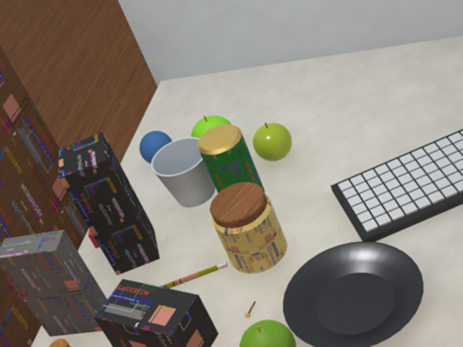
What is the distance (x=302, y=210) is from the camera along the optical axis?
1.19 meters

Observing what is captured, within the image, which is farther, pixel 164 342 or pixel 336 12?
pixel 336 12

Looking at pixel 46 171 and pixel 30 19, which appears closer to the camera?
pixel 46 171

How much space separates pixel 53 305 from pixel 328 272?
36.8 centimetres

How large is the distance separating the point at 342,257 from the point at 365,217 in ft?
0.24

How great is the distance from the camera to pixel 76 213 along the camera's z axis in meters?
1.86

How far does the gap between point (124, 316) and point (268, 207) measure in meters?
0.23

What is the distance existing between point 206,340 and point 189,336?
0.130 ft

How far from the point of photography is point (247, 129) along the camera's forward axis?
139.0cm

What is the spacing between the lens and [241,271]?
112.6 cm

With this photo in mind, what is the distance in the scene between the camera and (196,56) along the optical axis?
155.1 cm

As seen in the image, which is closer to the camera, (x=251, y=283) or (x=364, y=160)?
(x=251, y=283)

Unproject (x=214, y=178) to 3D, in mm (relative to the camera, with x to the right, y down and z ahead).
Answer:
(-24, 7, 1198)

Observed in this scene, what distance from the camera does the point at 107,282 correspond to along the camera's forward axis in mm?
1211

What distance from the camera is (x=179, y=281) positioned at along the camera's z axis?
1153mm

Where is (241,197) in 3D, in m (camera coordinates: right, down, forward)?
(0.013, 0.032, 1.093)

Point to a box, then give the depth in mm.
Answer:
(108, 203), 1138 mm

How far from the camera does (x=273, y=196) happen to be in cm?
123.6
